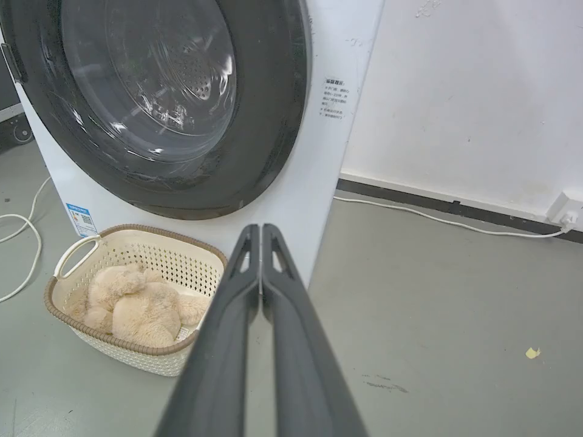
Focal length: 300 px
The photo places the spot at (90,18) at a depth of 42.1 cm.
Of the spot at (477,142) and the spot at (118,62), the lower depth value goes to the spot at (118,62).
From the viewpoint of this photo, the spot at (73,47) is 43.2 cm away.
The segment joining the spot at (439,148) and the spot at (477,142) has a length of 9.4 cm.
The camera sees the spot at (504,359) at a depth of 67.0 cm.
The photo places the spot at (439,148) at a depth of 93.1 cm.
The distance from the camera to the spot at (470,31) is 74.6 cm.
